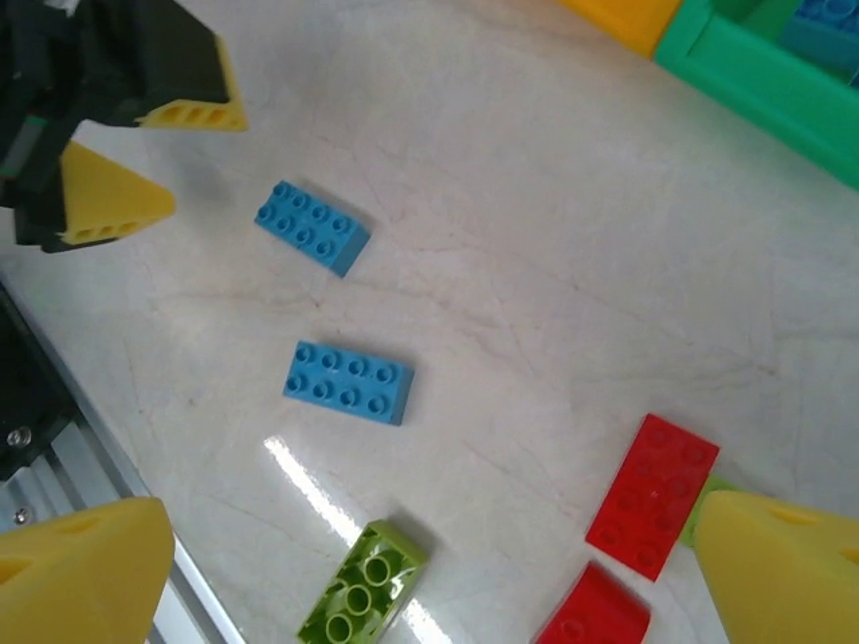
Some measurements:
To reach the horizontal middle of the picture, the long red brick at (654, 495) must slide left.
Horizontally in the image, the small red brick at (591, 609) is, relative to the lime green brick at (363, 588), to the right.
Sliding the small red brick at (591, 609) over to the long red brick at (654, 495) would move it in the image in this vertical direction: up.
